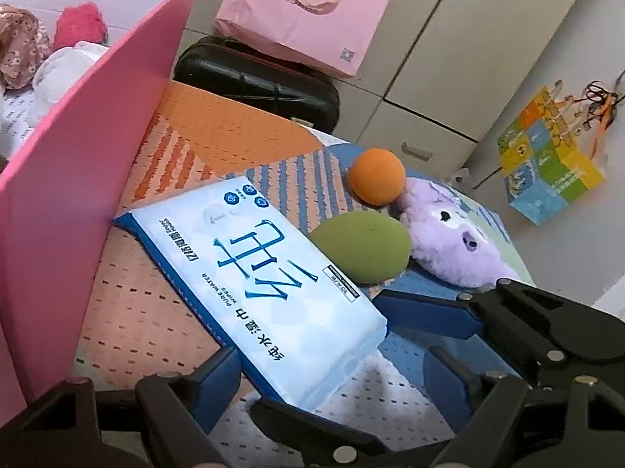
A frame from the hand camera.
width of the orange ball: 42 mm
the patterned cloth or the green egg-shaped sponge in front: The green egg-shaped sponge
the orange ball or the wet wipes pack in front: The wet wipes pack
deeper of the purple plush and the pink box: The purple plush
